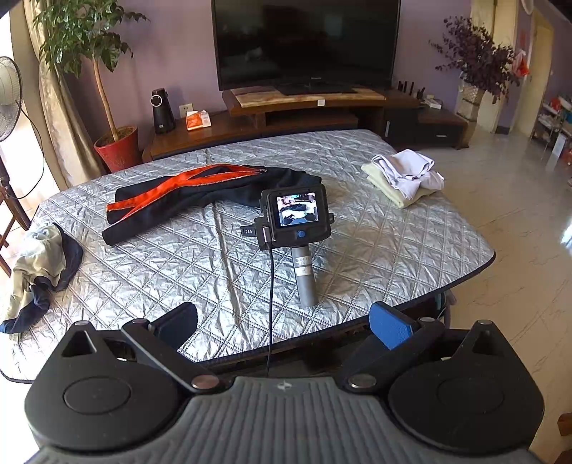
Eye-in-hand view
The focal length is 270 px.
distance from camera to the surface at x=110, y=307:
15 in
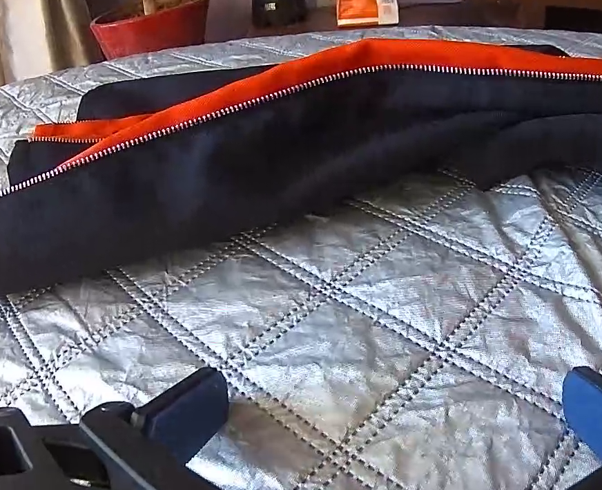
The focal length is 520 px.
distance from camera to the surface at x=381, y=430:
5 in
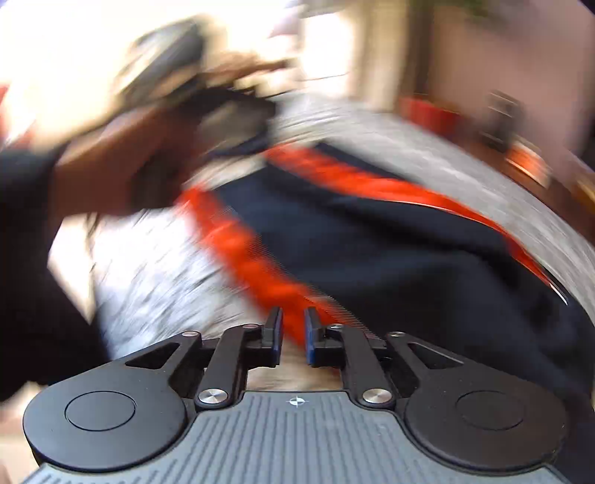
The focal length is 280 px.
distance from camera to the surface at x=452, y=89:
38 in
